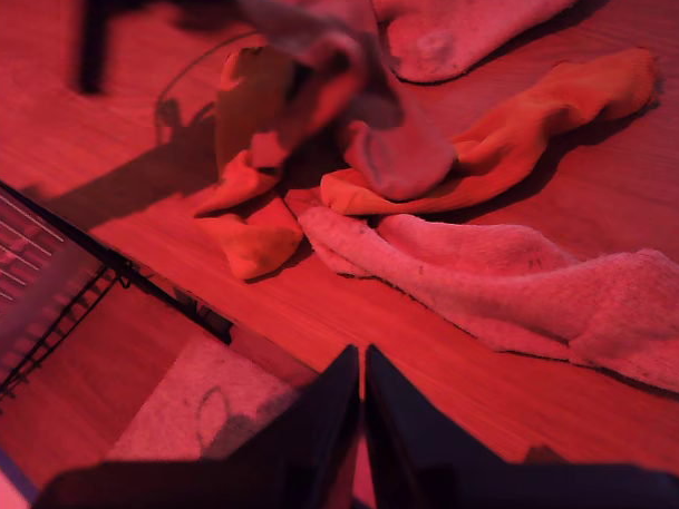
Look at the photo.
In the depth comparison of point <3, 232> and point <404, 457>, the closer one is point <404, 457>.
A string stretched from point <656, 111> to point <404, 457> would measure 13 inches.
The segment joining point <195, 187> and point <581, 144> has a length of 11 inches.
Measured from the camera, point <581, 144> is 12 inches away.
